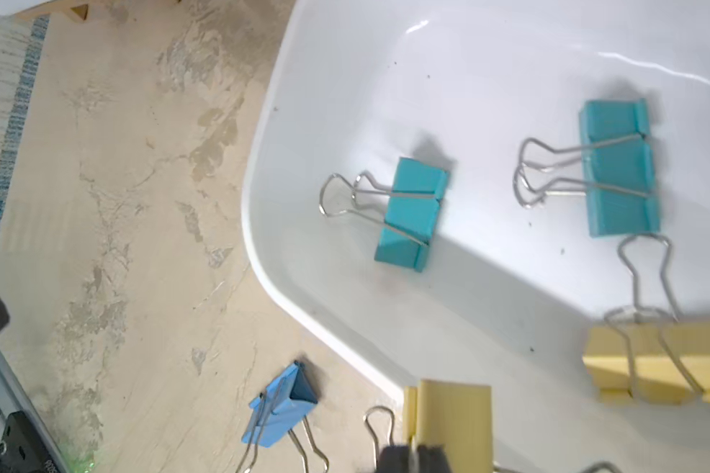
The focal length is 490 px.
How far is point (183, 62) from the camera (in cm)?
39.0
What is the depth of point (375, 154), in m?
0.277
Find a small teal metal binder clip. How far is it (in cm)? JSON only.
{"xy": [614, 124], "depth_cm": 20.0}
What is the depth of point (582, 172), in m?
0.213
